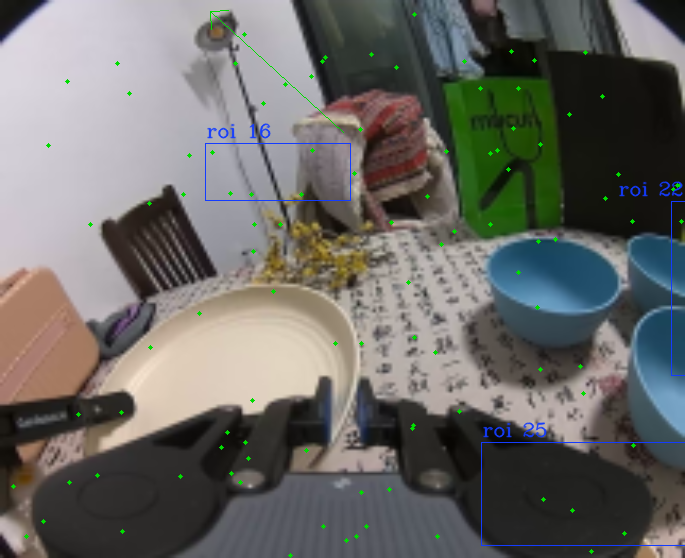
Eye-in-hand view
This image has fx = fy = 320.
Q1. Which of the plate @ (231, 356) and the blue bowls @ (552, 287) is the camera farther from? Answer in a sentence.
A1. The blue bowls are further.

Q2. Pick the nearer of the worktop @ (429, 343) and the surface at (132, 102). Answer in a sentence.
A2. The worktop @ (429, 343) is the nearer one.

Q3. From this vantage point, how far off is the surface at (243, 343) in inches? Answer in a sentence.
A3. The camera is 8.4 inches from the surface at (243, 343).

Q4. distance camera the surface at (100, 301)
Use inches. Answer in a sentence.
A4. I'd estimate 27.2 inches.

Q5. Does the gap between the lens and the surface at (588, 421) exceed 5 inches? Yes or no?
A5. Yes

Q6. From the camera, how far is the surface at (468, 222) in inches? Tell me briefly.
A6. Estimated at 22.2 inches.

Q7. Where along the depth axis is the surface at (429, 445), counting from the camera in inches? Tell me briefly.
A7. Roughly 2.7 inches.

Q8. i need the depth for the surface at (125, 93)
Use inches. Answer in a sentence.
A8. Its depth is about 30.4 inches.

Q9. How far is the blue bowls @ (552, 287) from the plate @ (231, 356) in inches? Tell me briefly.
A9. About 14.0 inches.

